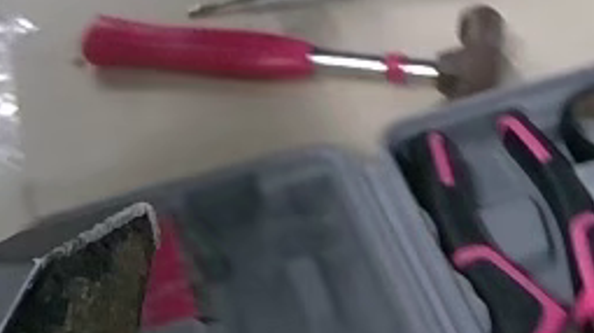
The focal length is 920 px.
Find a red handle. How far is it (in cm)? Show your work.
Location: (117, 43)
Endpoints: (82, 40), (307, 58)
Size in the image = √((307 − 82)² + (58 − 40)²) = 226 px
True size ≈ 9.9 cm
Distance from the camera = focal length × true size ÷ size in the image = 920 × 9.9 ÷ 226 = 40.3 cm
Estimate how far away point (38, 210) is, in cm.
34.1
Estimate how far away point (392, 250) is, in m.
0.30
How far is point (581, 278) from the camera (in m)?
0.27
